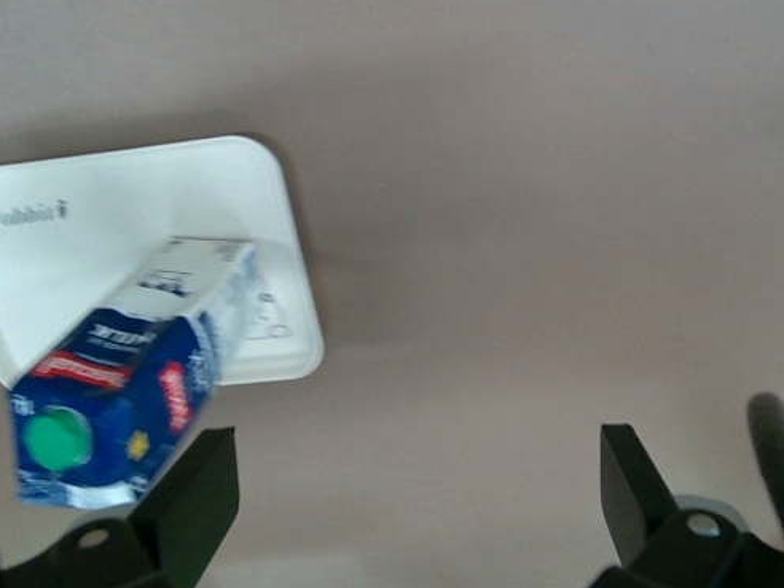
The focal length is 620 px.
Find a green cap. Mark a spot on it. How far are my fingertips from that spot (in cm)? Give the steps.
Where the fingertips would meet: at (419, 435), depth ≈ 16.4 cm
Green cap: at (58, 435), depth ≈ 32.6 cm
Forward = object depth − fingertip depth = 32.6 − 16.4 = 16.2 cm
Right of the fingertips ≈ -20.4 cm
Down from the fingertips ≈ 6.0 cm
Distance = √(forward² + right² + down²) = √(16.2² + (-20.4)² + 6.0²) = 26.7 cm
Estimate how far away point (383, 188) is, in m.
0.487
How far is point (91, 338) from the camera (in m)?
0.372
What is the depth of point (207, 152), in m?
0.476
